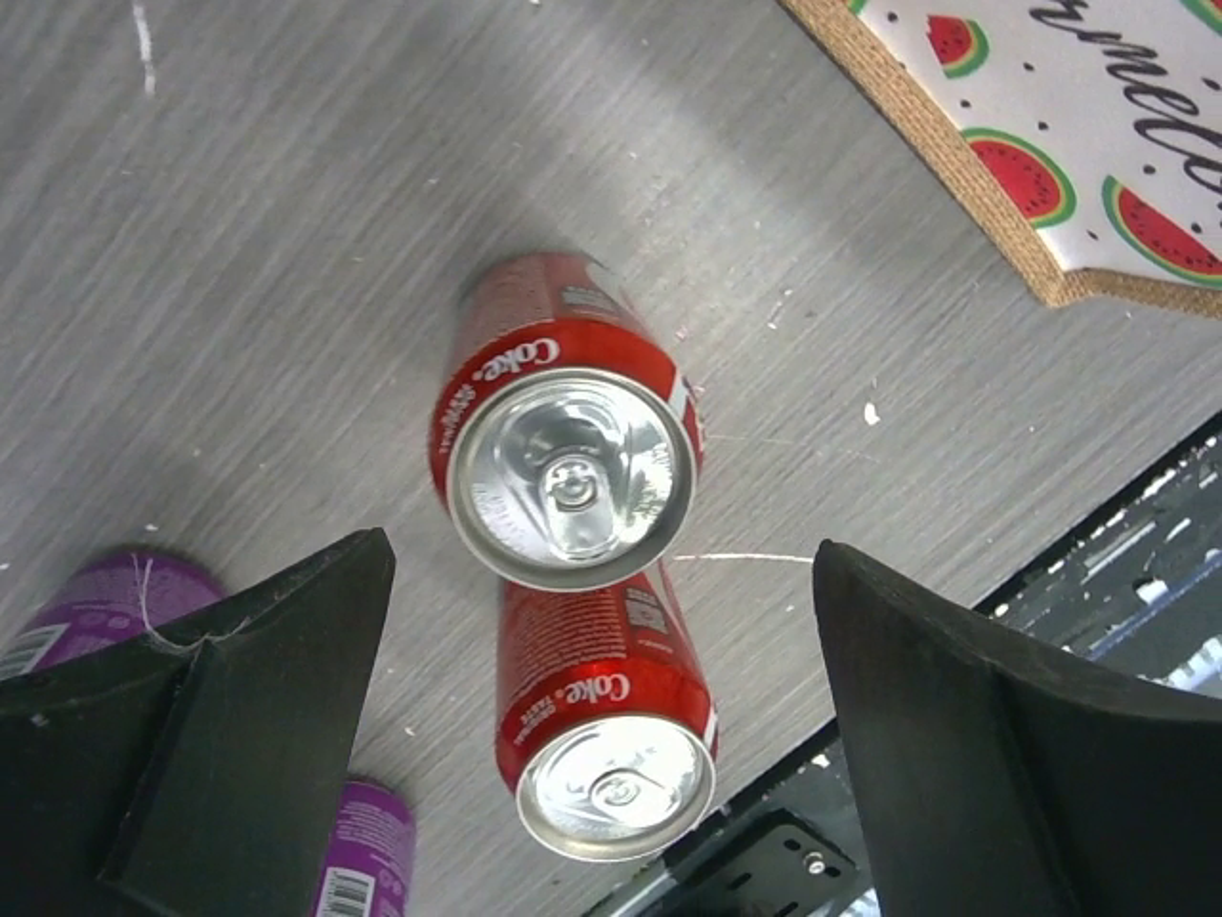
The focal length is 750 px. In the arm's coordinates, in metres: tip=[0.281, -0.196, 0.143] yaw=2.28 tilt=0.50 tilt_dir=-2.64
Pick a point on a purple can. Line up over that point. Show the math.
Purple can: at (371, 851)
Going straight down, the gripper lands at: (592, 510)
Error right in the picture ≈ -0.082 m
Error up in the picture ≈ -0.192 m
Picture right, in the arm's axes = (cos(yaw), sin(yaw)) = (cos(2.28), sin(2.28)) = (-0.651, 0.759)
Picture up, in the arm's axes = (-sin(yaw), cos(yaw)) = (-0.759, -0.651)
Move = error right × picture right + error up × picture up = -0.082 × (-0.651, 0.759) + (-0.192) × (-0.759, -0.651) = (0.199, 0.063) m
Goal = tip + move = (0.281, -0.196) + (0.199, 0.063) = (0.480, -0.133) m
Length of the move = √(0.199² + 0.063²) = 0.209 m
Lined up before moving (within 0.02 m)? 0.209 ≥ 0.02, so no
